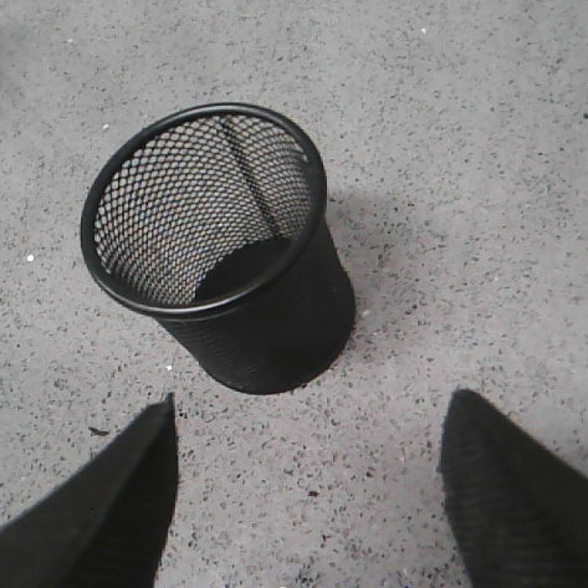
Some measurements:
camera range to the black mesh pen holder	11.1 in.
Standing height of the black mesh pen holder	3.7 in.
